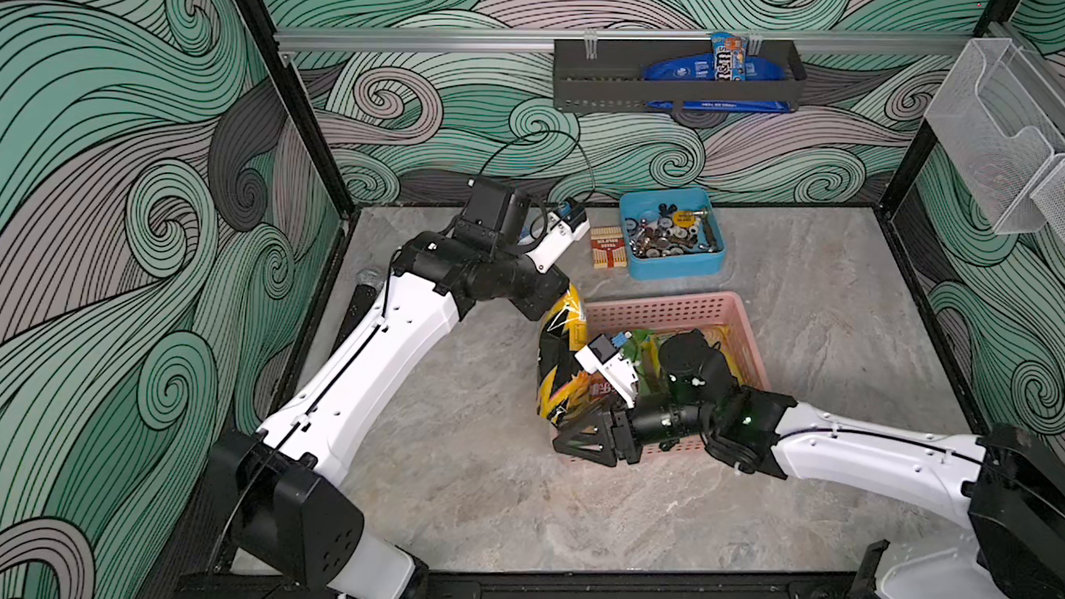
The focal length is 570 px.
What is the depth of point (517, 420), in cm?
92.7
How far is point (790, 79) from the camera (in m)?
0.95
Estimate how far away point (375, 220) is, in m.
1.22
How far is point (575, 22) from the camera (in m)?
0.97
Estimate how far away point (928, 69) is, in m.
1.03
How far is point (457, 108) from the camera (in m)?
1.10
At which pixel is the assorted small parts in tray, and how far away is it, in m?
(673, 233), 1.173 m
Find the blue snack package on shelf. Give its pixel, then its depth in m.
(727, 61), 0.915 m
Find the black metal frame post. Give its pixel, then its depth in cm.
(281, 77), 100.3 cm
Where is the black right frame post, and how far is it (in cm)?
(911, 153), 115.6 cm
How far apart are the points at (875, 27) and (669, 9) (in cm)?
35.3
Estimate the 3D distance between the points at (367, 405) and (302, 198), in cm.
78.5
